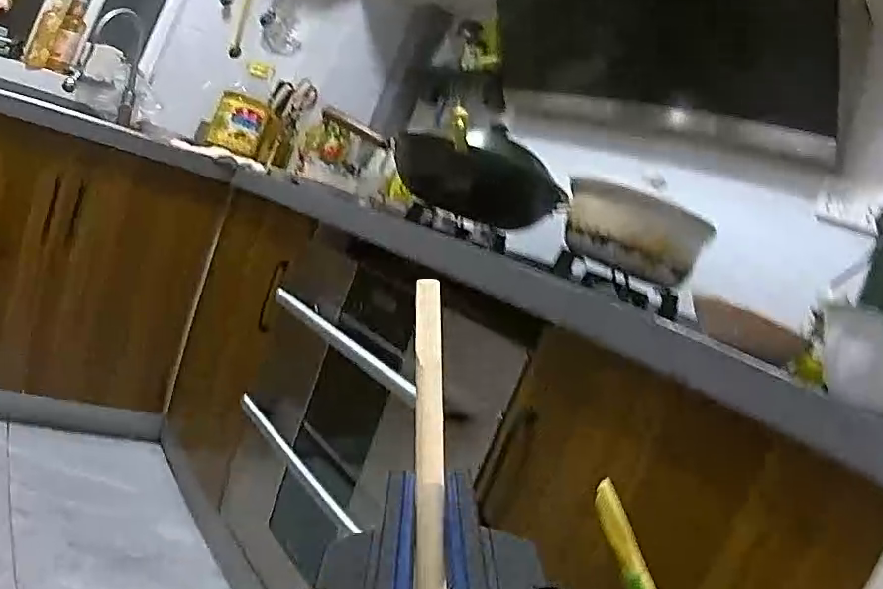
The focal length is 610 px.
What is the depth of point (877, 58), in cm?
82.6
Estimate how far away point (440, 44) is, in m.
1.743
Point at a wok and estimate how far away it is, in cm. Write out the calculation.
Pixel: (495, 181)
Opposite edges: (407, 187), (548, 172)
Span in pixels = sqrt((548 - 407)^2 + (187 - 172)^2) = 142 px
Real span: about 27.8 cm
Distance from the camera = focal length * real span / span in pixels = 610 * 27.8 / 142 = 119.4 cm
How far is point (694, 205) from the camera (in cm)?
113.7
